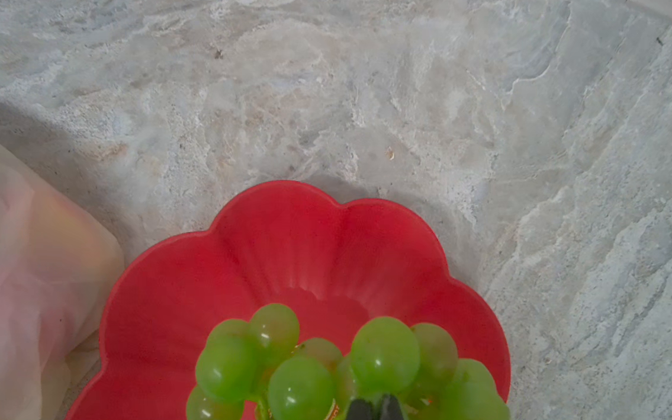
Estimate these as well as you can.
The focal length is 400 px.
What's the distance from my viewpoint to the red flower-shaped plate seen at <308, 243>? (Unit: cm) around 29.6cm
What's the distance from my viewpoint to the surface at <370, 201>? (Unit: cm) around 27.9cm
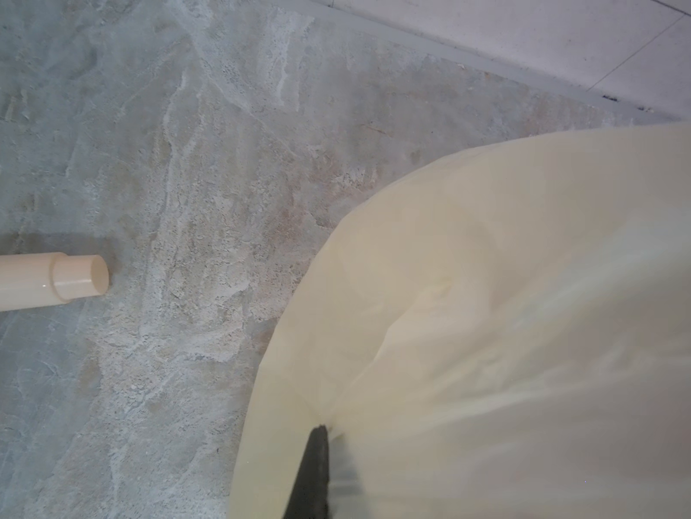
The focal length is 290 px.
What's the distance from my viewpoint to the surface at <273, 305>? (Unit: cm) around 21.7cm
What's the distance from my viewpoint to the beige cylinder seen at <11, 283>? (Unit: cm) around 15.1cm
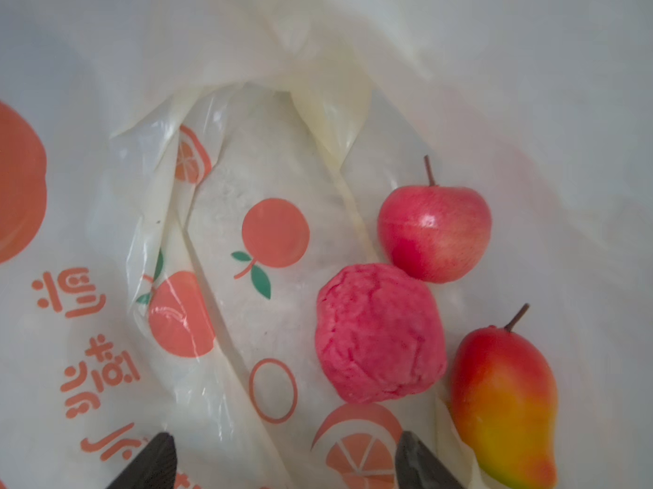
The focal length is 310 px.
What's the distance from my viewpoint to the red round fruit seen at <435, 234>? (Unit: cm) around 20.6cm
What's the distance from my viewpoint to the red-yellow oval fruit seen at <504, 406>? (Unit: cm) around 19.5cm
